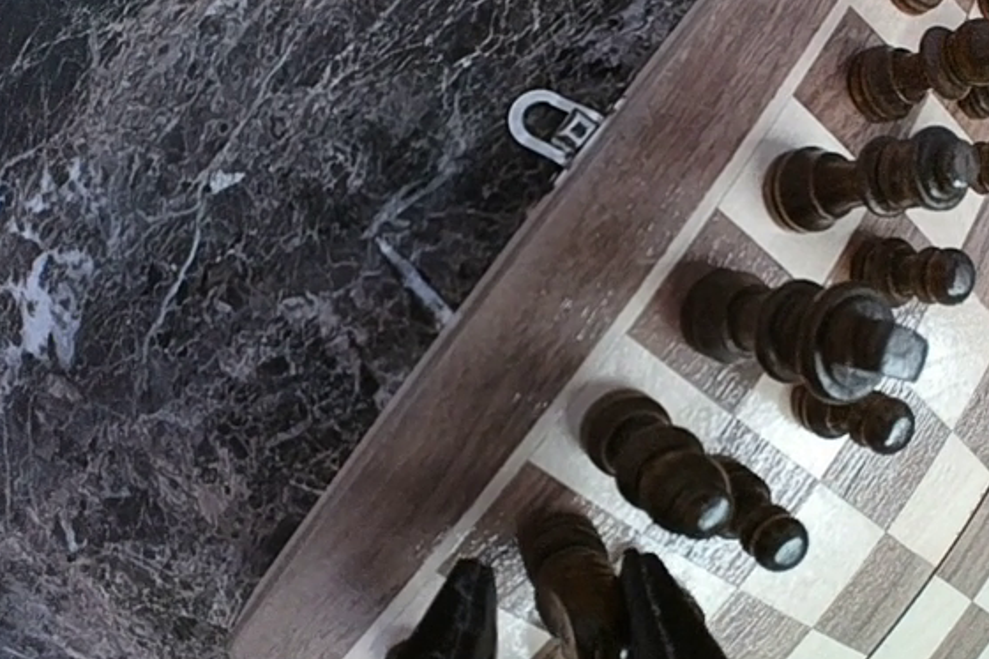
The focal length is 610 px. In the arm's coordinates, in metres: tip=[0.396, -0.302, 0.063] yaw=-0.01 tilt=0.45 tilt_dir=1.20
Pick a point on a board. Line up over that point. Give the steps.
Board: at (576, 276)
Spot straight below the gripper: (559, 581)
Gap right in the picture ≈ 0.007 m
Gap up in the picture ≈ 0.051 m
Picture right, in the arm's axes = (cos(yaw), sin(yaw)) = (cos(-0.01), sin(-0.01)) = (1.000, -0.010)
Picture up, in the arm's axes = (-sin(yaw), cos(yaw)) = (0.010, 1.000)
Move = gap right × picture right + gap up × picture up = 0.007 × (1.000, -0.010) + 0.051 × (0.010, 1.000) = (0.008, 0.051) m
New position = tip + move = (0.396, -0.302) + (0.008, 0.051) = (0.404, -0.251) m
Distance to move = √(0.008² + 0.051²) = 0.052 m
Lined up to begin with (within 0.02 m)? 0.052 ≥ 0.02, so no
